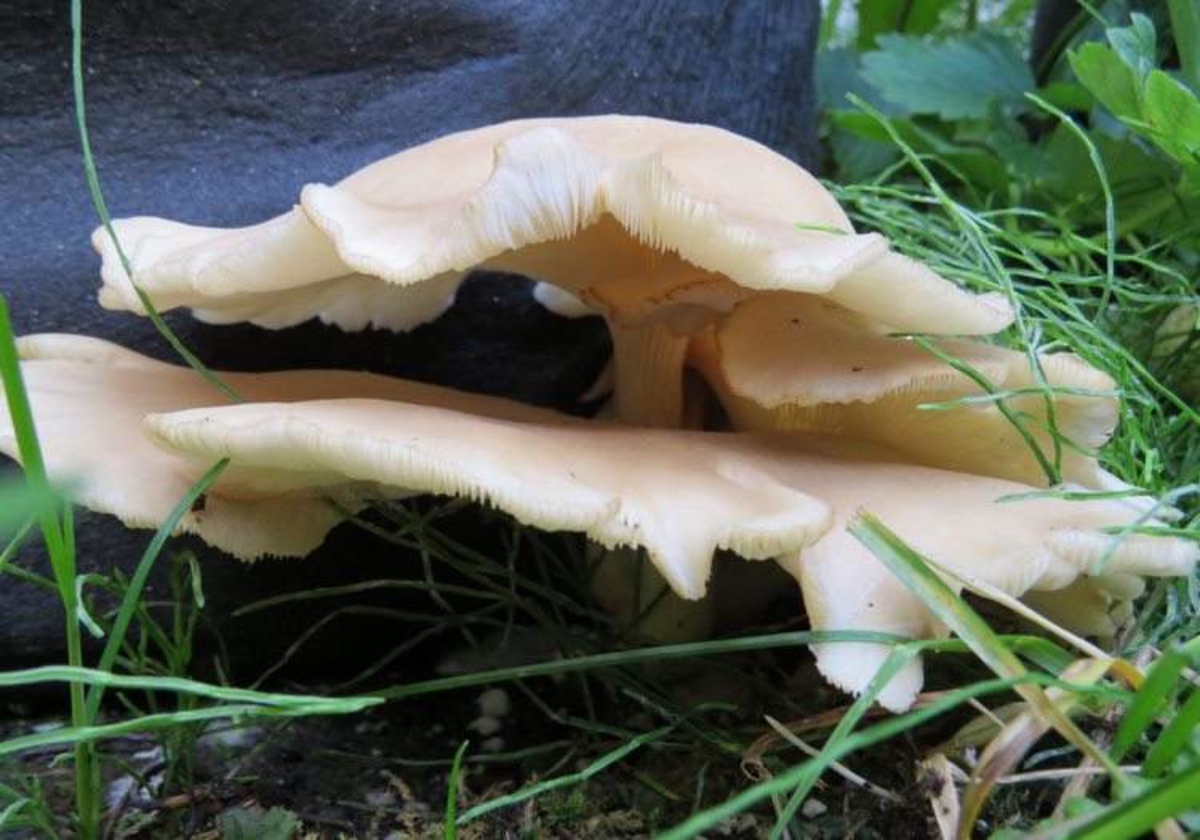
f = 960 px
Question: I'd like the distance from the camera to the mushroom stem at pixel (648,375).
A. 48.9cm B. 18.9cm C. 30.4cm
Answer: B

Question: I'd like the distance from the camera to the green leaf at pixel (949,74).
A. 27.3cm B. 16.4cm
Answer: A

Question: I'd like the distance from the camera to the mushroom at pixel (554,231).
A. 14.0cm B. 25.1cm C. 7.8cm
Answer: A

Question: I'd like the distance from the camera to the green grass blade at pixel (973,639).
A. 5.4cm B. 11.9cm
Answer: B

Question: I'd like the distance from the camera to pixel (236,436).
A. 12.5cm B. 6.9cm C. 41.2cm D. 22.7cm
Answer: A

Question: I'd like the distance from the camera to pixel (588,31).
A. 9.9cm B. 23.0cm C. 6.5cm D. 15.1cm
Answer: B

